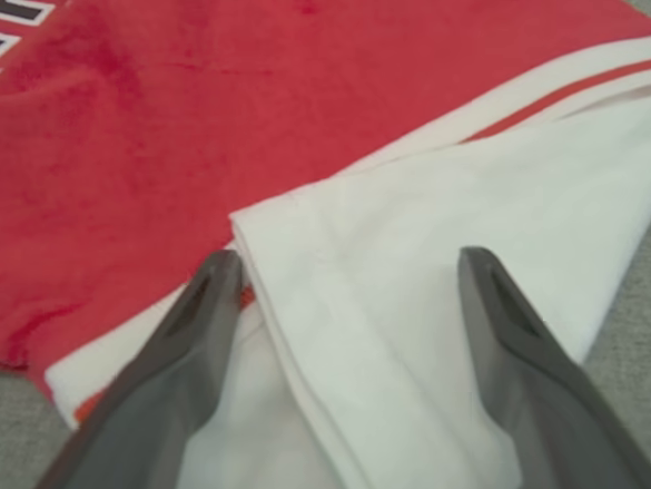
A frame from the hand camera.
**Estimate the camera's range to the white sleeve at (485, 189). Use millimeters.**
119 millimeters, roughly.

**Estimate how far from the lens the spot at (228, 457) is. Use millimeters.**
About 100 millimeters.

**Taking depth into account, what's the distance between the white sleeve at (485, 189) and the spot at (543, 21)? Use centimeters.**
Roughly 5.6 centimeters.

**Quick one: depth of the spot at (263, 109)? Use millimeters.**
Depth: 129 millimeters.

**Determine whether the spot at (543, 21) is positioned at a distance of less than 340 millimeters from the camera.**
Yes.

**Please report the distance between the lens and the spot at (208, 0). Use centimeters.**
The depth is 13.4 centimeters.

